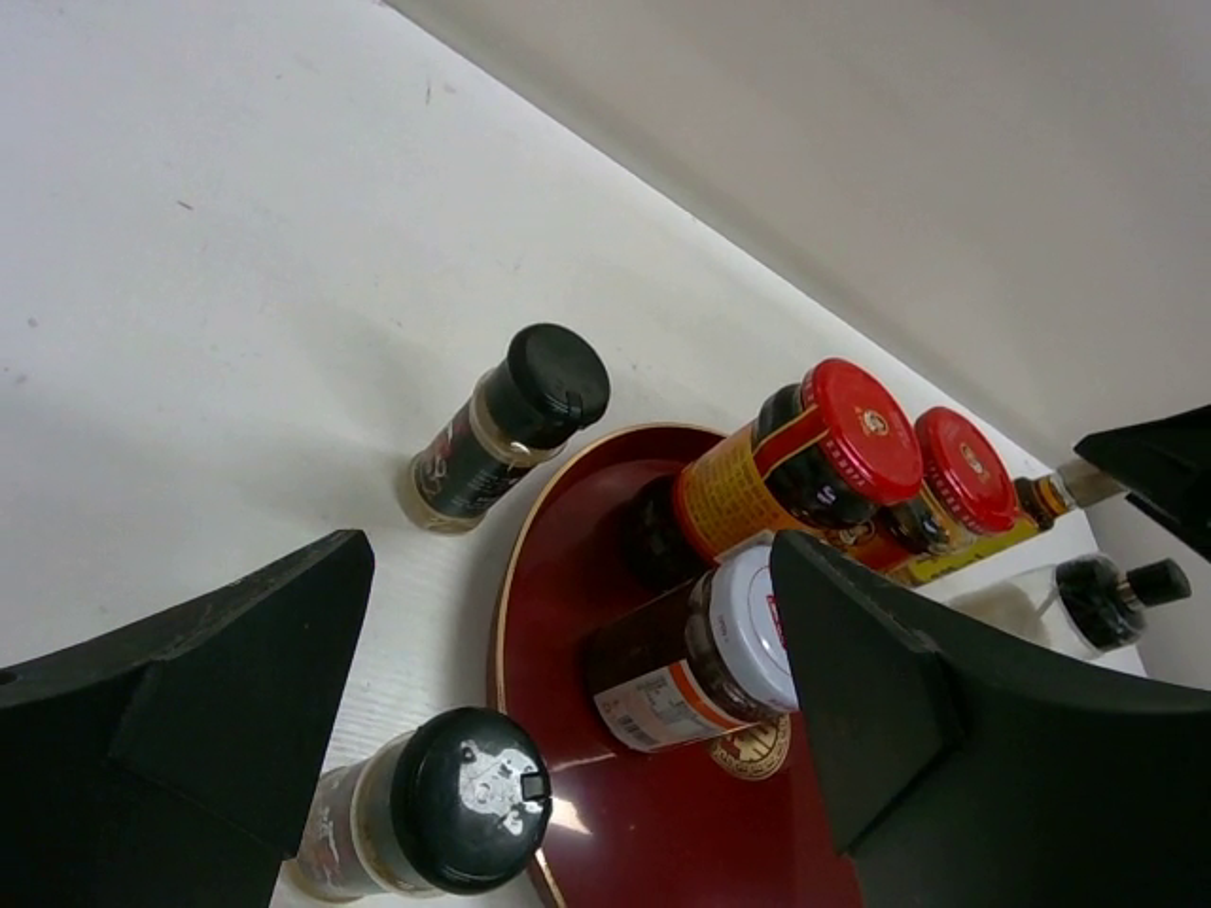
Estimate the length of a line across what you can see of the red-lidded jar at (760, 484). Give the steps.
True span: about 14.5 cm
Edges: (625, 555), (902, 411)
Span in the image = sqrt((902 - 625)^2 + (555 - 411)^2) = 312 px
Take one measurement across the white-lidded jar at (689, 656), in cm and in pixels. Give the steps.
True span: about 5.7 cm
Edges: (671, 592), (712, 736)
Span in the image = sqrt((712 - 671)^2 + (736 - 592)^2) = 150 px
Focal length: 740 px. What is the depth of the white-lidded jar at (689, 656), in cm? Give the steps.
Distance = focal length * true span / span in the image = 740 * 5.7 / 150 = 28.1 cm
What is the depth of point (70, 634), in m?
0.228
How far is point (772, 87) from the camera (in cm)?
54.6
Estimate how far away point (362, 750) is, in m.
0.262
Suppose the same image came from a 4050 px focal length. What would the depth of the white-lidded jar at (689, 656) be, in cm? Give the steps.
Distance = focal length * true span / span in the image = 4050 * 5.7 / 150 = 153.9 cm
